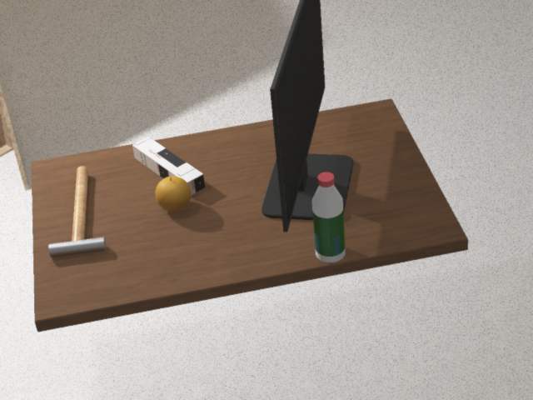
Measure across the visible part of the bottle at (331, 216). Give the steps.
Physical size ≈ 5.6 cm
Opposite edges: (313, 218), (343, 216)
Size in pixels = √((343 − 313)² + (218 − 216)²) = 30 px
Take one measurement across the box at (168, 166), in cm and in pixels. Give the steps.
Physical size ≈ 5.3 cm
Opposite edges: (162, 176), (175, 156)
Size in pixels = √((175 − 162)² + (176 − 156)²) = 24 px
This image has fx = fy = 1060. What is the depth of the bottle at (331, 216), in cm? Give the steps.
Distance from the camera = focal length × physical size / size in pixels = 1060 × 5.6 / 30 = 197.9 cm
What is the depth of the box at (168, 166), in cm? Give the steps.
Distance from the camera = focal length × physical size / size in pixels = 1060 × 5.3 / 24 = 234.1 cm
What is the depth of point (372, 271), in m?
2.96
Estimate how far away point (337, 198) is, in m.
1.97
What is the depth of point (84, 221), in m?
2.18
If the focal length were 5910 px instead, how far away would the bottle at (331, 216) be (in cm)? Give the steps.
Distance from the camera = focal length × physical size / size in pixels = 5910 × 5.6 / 30 = 1103.2 cm
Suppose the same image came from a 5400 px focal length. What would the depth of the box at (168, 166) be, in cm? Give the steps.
Distance from the camera = focal length × physical size / size in pixels = 5400 × 5.3 / 24 = 1192.5 cm
